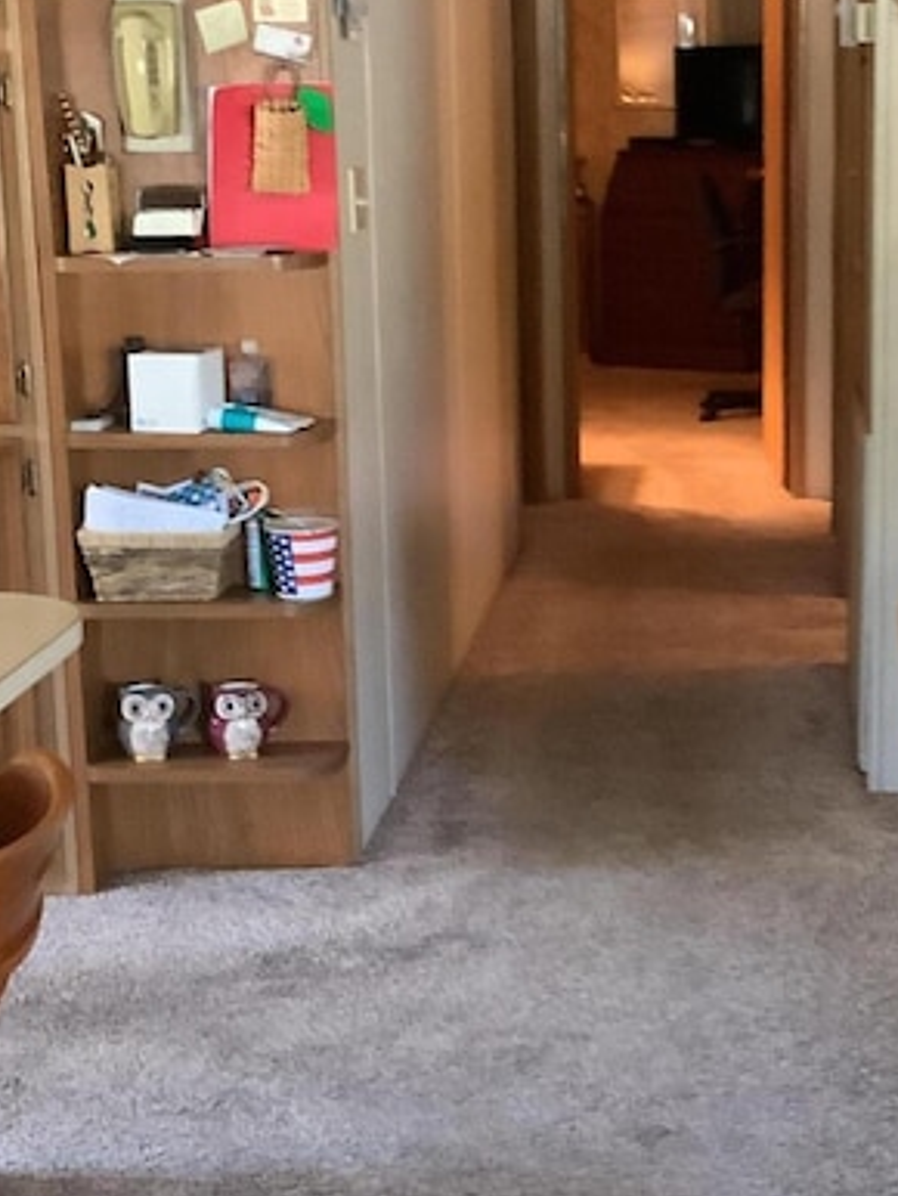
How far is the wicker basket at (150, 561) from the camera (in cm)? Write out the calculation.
Edge pixels: (82, 569), (243, 564)
Actual size: about 28.9 cm
Apparent size = sqrt((243 - 82)^2 + (569 - 564)^2) = 161 px
Focal length: about 2120 px
Distance = focal length * actual size / apparent size = 2120 * 28.9 / 161 = 380.5 cm
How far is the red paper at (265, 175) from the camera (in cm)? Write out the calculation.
Edge pixels: (272, 83), (272, 252)
Actual size: about 29.9 cm
Apparent size = 252 - 83 = 169 px
Distance = focal length * actual size / apparent size = 2120 * 29.9 / 169 = 375.1 cm
